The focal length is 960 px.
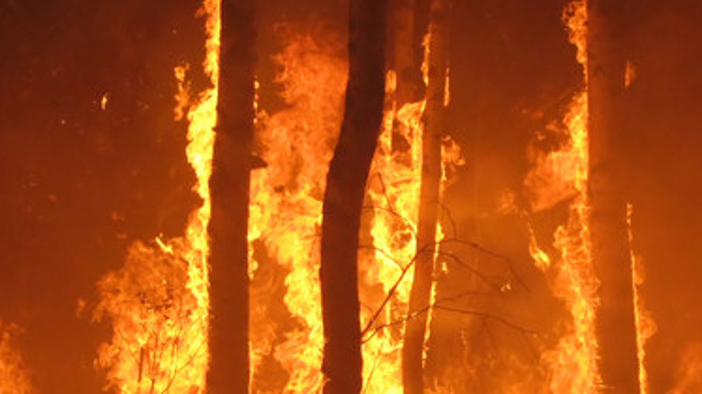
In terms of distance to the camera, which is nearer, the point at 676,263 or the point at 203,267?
the point at 203,267

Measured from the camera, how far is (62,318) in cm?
1570

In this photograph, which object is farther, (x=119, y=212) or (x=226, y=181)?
(x=119, y=212)

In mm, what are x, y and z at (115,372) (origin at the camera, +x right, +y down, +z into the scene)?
(-2834, 2124, 11533)

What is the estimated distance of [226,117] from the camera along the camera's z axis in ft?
31.0

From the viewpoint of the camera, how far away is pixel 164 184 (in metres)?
15.9

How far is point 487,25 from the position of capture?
15.8m

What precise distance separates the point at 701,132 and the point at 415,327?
21.1 feet

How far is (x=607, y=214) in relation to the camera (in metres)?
10.4

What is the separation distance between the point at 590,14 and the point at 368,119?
3.94 metres

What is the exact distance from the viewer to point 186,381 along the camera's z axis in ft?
35.0

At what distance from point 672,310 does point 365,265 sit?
18.4ft

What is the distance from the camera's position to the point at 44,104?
51.3 feet

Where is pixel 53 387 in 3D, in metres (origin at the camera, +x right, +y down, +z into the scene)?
(-4.81, 3.10, 15.51)

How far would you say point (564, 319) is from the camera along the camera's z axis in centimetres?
1456

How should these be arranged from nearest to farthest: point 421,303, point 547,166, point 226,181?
point 226,181, point 421,303, point 547,166

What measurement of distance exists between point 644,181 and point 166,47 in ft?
26.1

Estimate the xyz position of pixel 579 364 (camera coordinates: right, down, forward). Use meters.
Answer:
(2.94, 2.16, 12.11)

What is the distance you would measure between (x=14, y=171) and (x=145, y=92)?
7.98 feet

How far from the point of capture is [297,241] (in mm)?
11639

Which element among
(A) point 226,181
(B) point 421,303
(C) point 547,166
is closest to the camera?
(A) point 226,181

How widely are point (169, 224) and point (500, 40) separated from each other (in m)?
6.16

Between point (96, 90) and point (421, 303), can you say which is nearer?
point (421, 303)
